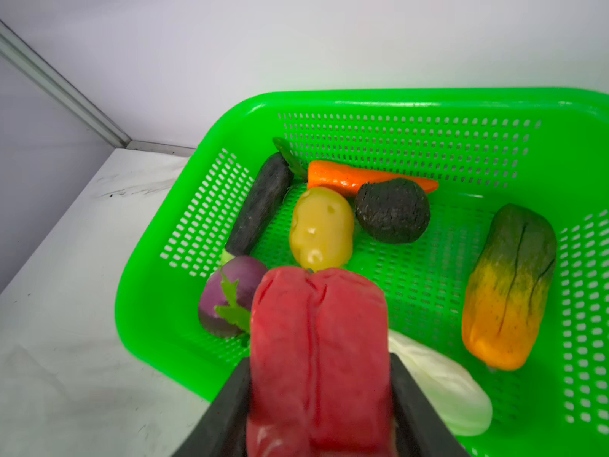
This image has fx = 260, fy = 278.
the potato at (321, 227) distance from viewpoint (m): 0.238
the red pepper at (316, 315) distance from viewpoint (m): 0.084
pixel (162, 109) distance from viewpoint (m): 0.426
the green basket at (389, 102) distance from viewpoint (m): 0.225
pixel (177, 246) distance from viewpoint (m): 0.264
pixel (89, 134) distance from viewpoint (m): 0.541
